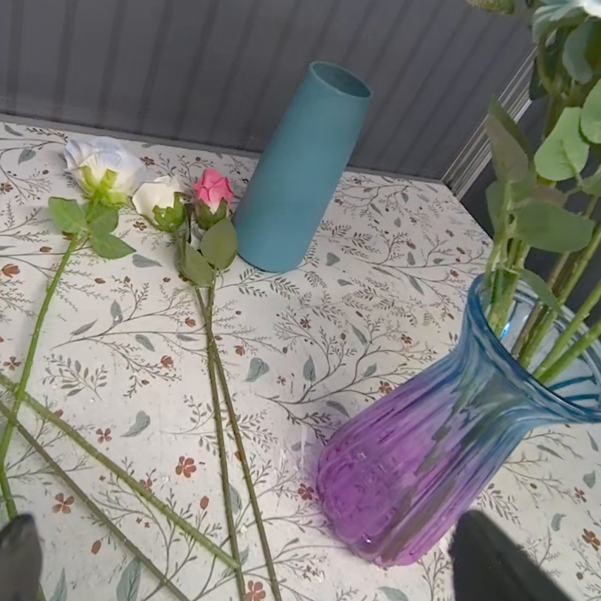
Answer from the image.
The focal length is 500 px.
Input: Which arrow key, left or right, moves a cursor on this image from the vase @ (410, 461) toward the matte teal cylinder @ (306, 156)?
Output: left
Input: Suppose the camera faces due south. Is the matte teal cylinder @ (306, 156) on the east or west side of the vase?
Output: east
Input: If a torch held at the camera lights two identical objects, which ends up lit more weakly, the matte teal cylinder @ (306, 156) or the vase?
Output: the matte teal cylinder
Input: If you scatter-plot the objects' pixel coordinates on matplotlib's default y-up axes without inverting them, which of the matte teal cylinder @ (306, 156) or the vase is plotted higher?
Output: the vase
